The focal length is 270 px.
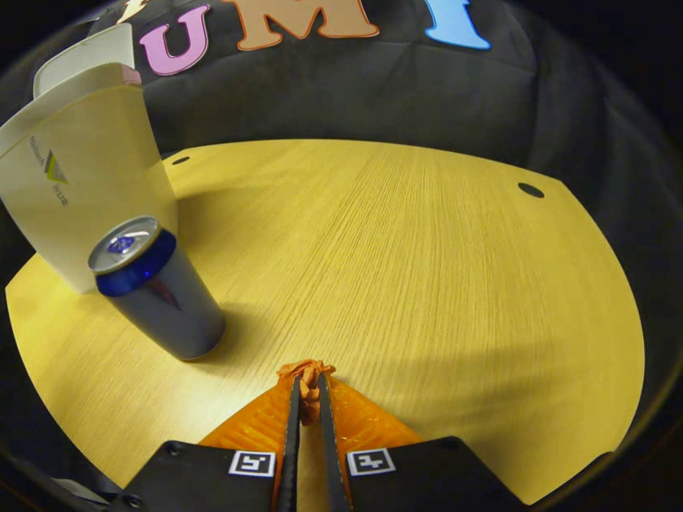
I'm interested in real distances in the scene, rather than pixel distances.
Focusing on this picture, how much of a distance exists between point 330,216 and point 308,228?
0.117ft

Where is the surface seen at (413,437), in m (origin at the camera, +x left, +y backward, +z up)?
(-0.030, -0.075, -0.074)

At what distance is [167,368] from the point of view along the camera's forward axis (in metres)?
0.157

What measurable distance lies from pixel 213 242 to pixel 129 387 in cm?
20.4

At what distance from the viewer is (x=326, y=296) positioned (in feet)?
0.724

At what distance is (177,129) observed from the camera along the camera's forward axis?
0.663 metres

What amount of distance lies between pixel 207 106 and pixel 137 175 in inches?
23.05

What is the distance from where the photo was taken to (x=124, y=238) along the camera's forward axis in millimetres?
116

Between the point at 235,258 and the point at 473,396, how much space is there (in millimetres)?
257

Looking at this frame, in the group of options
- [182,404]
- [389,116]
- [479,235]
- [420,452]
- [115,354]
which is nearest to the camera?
[420,452]

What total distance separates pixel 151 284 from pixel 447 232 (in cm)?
28.8

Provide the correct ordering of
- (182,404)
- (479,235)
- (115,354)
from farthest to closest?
(479,235) → (115,354) → (182,404)

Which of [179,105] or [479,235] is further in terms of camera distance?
[179,105]

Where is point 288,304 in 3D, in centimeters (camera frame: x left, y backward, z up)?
(4.3, -21.3, -4.5)

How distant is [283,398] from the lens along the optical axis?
0.356 ft

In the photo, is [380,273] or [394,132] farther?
[394,132]

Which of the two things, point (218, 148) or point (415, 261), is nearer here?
point (415, 261)

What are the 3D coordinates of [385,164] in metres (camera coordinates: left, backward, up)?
(-0.084, -0.461, 0.192)

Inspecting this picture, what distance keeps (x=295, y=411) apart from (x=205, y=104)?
85.8 cm

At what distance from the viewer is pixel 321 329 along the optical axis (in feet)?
0.638

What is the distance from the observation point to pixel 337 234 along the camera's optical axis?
0.290m

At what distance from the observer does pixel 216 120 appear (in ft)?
2.085

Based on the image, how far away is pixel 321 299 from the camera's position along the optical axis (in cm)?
21.7
